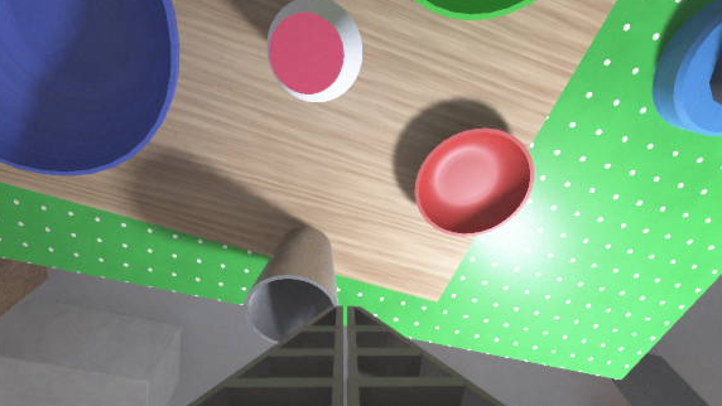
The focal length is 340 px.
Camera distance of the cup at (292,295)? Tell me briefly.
I'd estimate 10.9 in.
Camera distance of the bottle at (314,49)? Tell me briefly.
I'd estimate 5.3 in.
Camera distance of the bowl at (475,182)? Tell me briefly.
I'd estimate 10.7 in.
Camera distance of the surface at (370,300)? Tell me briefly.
I'd estimate 13.0 in.
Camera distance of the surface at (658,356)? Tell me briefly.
I'd estimate 62.9 in.
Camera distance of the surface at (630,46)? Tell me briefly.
I'd estimate 9.3 in.
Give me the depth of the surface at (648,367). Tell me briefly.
Close to 59.1 in.
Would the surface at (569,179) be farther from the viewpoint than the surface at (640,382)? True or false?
False.
